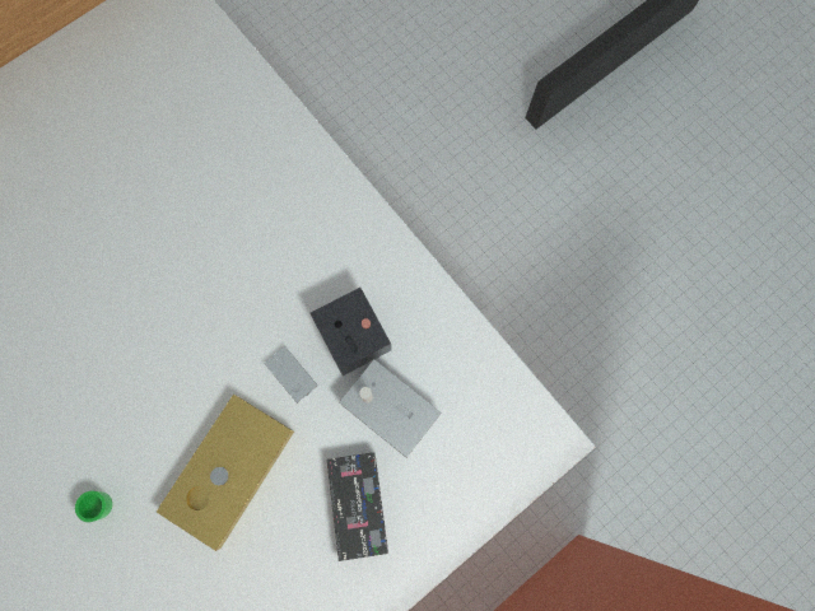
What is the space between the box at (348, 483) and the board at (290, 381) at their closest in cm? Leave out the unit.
9.9

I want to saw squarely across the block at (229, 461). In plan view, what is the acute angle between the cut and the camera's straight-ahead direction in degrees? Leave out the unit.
59

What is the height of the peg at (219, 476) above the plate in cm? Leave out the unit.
0.8

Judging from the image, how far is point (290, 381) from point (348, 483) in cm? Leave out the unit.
18.1

